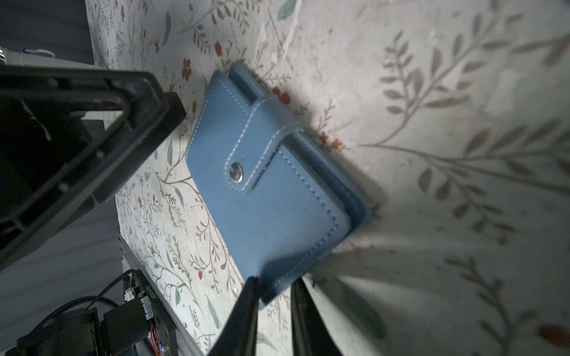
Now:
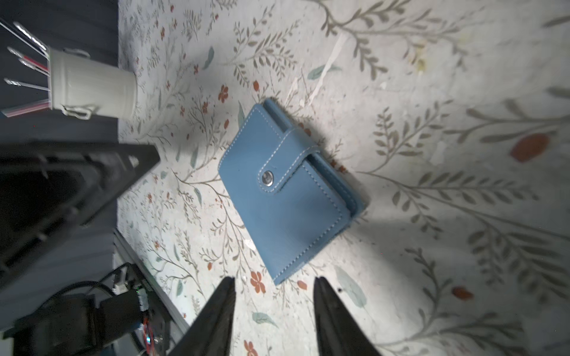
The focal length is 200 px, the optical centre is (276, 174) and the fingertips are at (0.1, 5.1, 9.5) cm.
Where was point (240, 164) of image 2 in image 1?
[206, 156]
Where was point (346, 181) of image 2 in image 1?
[343, 169]
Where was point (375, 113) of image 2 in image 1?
[381, 47]
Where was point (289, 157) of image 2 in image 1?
[260, 141]
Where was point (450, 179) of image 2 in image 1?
[528, 137]
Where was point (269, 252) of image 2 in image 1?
[250, 265]
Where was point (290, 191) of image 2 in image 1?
[265, 189]
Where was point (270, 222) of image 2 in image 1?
[245, 228]
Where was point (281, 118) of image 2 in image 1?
[251, 86]
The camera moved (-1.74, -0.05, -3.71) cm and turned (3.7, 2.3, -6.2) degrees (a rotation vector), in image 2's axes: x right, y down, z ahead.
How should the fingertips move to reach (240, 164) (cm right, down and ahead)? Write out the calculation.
Match in image 1: (206, 156)
Lens distortion: small
Corrected for the turn = (206, 156) rotated by (-3.7, -2.3, 6.2) degrees = (199, 161)
Disparity in x = 199 - 240 = -41 px
Pixels from centre = 199 - 276 = -77 px
Depth = (focal length × move right - pixels from centre × move ahead) / disparity = (200 × (-1.74) - (-77) × (-3.71)) / (-41) = (-348 - 285.67) / (-41) = -633.67 / (-41) = 15.5 cm
Right of the camera = (x - centre x) × depth / focal length = (240 - 276) × 15.5 / 200 = -2.8 cm
Down from the camera = (y - centre y) × depth / focal length = (164 - 174) × 15.5 / 200 = -0.8 cm
Offset = (right, down, depth) - fingertips = (-2.8, -0.8, 15.5) - (0.1, 5.1, 9.5) = (-2.9, -5.9, 6.0) cm
Between the fingers? no
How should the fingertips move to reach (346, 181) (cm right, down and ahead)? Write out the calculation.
Match in image 1: (343, 169)
Lens distortion: small
Corrected for the turn = (343, 169) rotated by (-3.7, -2.3, 6.2) degrees = (334, 189)
Disparity in x = 334 - 346 = -12 px
Pixels from centre = 334 - 276 = 58 px
Depth = (focal length × move right - pixels from centre × move ahead) / disparity = (200 × (-1.74) - 58 × (-3.71)) / (-12) = (-348 - (-215.18)) / (-12) = -132.82 / (-12) = 11.1 cm
Right of the camera = (x - centre x) × depth / focal length = (346 - 276) × 11.1 / 200 = 3.9 cm
Down from the camera = (y - centre y) × depth / focal length = (181 - 174) × 11.1 / 200 = 0.4 cm
Offset = (right, down, depth) - fingertips = (3.9, 0.4, 11.1) - (0.1, 5.1, 9.5) = (3.8, -4.7, 1.6) cm
Between the fingers? no
